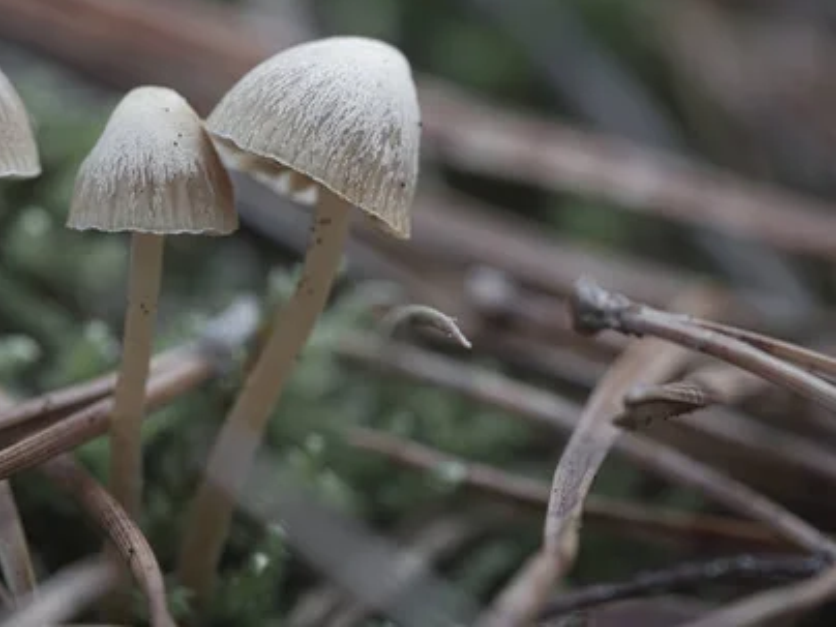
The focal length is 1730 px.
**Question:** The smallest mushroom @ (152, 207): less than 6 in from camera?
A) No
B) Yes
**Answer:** B) Yes

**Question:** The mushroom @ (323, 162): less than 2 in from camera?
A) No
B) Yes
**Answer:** A) No

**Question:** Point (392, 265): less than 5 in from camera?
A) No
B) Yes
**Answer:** A) No

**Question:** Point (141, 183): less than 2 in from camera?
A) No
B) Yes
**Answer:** A) No

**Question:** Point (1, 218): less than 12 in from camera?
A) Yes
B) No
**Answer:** A) Yes

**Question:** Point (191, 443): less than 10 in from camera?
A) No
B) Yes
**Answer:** B) Yes

